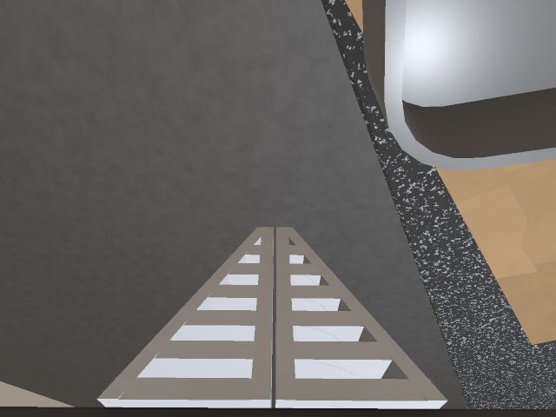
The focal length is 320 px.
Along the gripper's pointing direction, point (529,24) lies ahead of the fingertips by 7.5 centimeters.
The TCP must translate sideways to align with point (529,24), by 9.9 centimeters to the right.
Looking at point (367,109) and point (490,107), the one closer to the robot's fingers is point (367,109).
